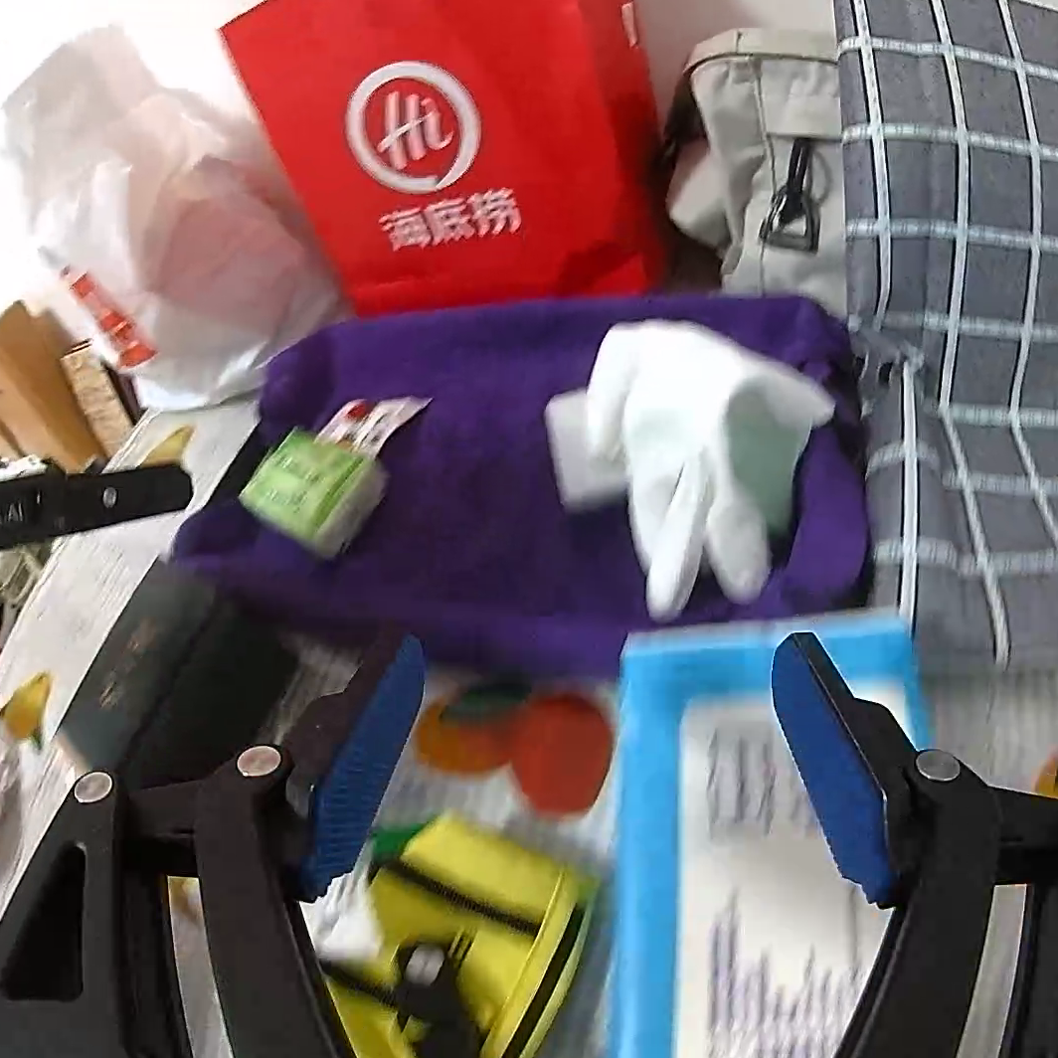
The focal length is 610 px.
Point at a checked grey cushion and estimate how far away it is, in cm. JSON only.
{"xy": [1053, 282], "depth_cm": 21.4}
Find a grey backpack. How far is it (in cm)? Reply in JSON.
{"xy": [755, 173], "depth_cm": 30.2}
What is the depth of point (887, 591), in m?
0.20
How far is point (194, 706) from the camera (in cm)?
20.7
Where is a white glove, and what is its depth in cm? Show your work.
Location: (685, 441)
Endpoints: (642, 567), (731, 342)
Size in the image = √((731 − 642)² + (567 − 342)²) = 242 px
Physical size ≈ 9.3 cm
Depth = focal length × physical size / size in the image = 610 × 9.3 / 242 = 23.4 cm
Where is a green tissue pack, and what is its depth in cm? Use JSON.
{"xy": [312, 491], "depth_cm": 29.1}
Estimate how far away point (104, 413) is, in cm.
71.0
